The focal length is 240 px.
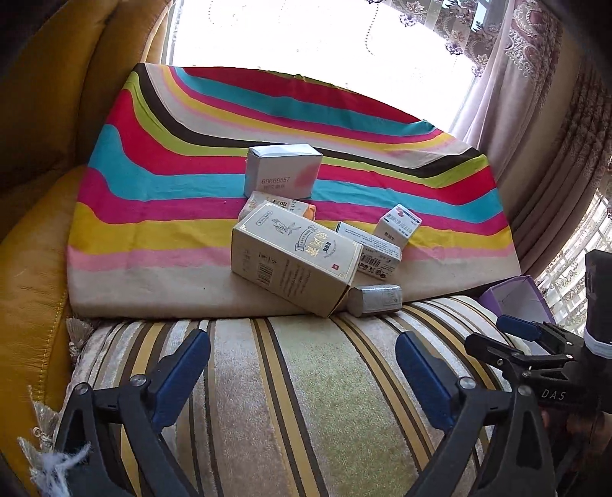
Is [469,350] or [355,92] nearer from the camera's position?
[469,350]

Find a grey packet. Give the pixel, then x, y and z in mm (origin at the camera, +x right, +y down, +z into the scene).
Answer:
(375, 300), at (62, 30, 192)

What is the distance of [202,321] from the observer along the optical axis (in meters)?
0.170

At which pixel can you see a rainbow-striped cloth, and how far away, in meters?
(161,183), 0.265 meters

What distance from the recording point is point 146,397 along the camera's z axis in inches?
2.31

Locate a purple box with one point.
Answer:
[513,296]

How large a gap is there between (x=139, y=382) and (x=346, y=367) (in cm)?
11.7

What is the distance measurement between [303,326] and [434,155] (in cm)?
63.8

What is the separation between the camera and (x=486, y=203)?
0.466m

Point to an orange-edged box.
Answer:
(281,201)

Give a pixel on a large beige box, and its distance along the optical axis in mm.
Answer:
[295,260], 166 mm

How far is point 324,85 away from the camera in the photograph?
53.0 cm

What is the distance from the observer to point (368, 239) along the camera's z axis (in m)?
0.231

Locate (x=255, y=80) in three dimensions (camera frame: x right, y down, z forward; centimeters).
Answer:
(-12.3, -48.5, 47.4)

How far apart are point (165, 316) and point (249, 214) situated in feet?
0.358

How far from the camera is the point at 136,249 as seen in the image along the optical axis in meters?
0.190

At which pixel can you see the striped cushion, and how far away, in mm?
[306, 382], 124 mm

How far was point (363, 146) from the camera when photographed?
575 mm

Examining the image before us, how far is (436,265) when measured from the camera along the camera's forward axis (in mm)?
291

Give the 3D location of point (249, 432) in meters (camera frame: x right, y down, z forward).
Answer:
(-0.026, 0.081, 0.091)

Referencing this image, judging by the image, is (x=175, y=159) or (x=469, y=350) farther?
(x=175, y=159)

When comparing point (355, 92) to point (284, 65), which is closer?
point (284, 65)

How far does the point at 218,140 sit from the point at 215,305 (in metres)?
0.351
